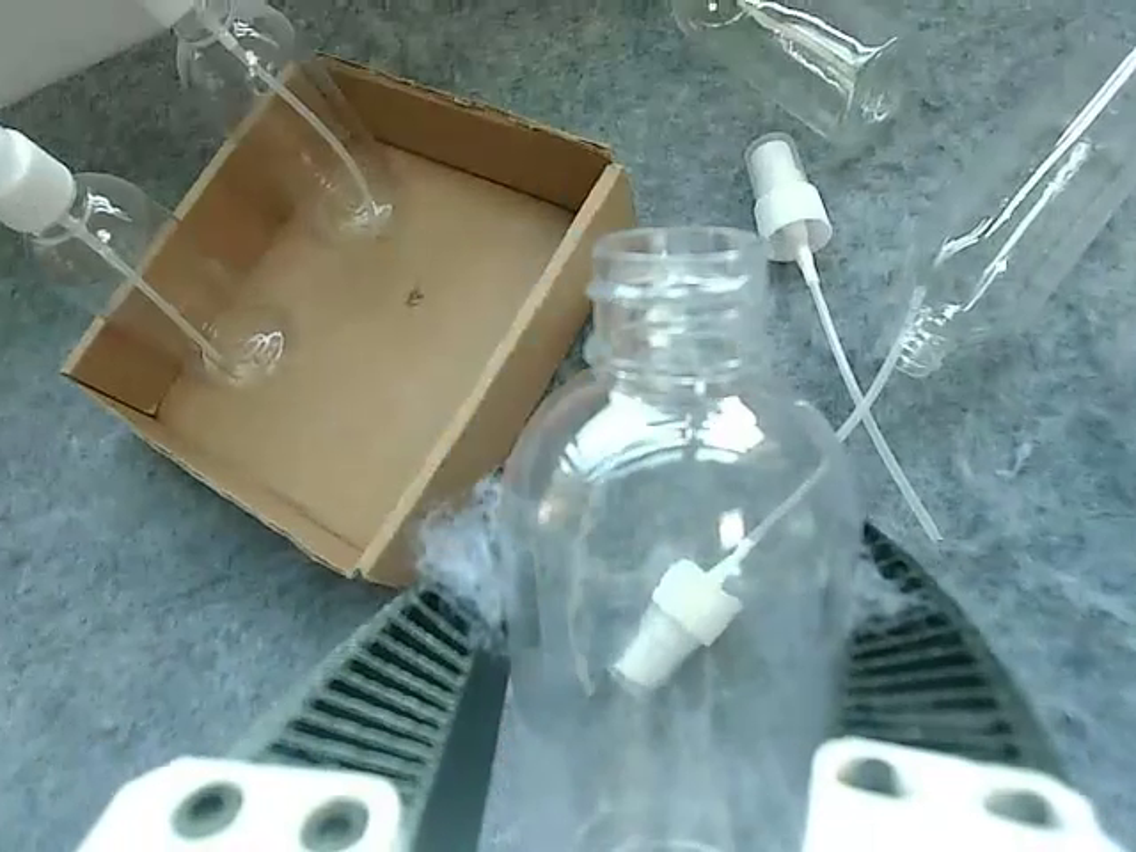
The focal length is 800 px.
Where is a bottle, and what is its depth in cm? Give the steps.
Position in the image: (93, 226)
Edge pixels: (95, 315), (163, 209)
Span in the image = √((163 - 95)² + (315 - 209)²) = 126 px
Physical span ≈ 4.0 cm
Depth = focal length × physical span / span in the image = 800 × 4.0 / 126 = 25.4 cm
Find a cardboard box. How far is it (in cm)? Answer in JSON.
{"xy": [432, 332], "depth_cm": 29.9}
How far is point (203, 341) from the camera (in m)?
0.30
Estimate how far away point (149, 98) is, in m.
0.39
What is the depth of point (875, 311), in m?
0.26
